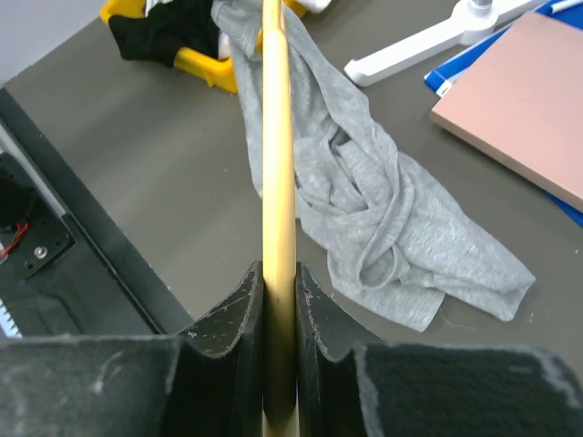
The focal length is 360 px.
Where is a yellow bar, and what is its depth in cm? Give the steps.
Location: (278, 184)
Endpoints: (263, 218), (294, 218)
Apparent size = 294 - 263 = 31 px
Physical size ~ 1.1 cm
Distance from the camera = focal length * physical size / apparent size = 360 * 1.1 / 31 = 12.8 cm
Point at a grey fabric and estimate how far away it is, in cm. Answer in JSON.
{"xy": [404, 248], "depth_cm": 32.2}
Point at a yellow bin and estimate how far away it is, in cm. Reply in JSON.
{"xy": [215, 72], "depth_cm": 44.2}
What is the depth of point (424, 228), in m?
0.322
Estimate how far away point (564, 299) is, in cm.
34.2
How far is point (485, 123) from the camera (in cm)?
37.9
